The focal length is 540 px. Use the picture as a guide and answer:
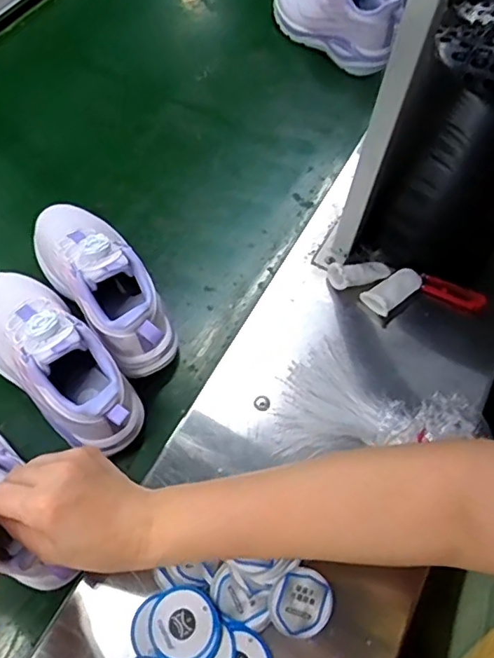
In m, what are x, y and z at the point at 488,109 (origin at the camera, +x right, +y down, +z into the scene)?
(0.206, -0.188, 0.462)

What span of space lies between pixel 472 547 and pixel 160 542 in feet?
0.633

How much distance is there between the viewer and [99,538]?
0.343m

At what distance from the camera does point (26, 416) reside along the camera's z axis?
520 millimetres

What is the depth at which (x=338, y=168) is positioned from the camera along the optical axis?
0.687 metres

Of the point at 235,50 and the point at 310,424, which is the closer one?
the point at 310,424

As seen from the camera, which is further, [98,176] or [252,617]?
[98,176]

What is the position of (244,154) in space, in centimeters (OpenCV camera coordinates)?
(-0.4, -23.4, 71.0)

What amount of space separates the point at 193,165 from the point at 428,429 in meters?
0.431

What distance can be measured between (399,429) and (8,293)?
15.43 inches

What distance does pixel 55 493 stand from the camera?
335 millimetres

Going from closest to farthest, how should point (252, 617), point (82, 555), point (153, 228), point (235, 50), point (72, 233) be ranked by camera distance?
point (82, 555) < point (252, 617) < point (72, 233) < point (153, 228) < point (235, 50)

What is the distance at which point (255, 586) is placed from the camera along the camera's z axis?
0.414m

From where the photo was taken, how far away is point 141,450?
50.4 cm

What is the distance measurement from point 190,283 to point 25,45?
1.645 feet

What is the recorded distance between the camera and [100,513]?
0.345 metres

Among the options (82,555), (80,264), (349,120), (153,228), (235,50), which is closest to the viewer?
(82,555)

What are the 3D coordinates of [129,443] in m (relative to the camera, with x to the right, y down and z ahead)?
(-0.108, 0.104, 0.488)

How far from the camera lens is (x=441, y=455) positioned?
0.355 meters

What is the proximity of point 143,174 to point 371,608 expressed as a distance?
56.2 cm

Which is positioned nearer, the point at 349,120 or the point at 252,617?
the point at 252,617

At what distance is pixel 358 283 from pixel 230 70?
451mm

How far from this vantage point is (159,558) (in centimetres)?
35.6
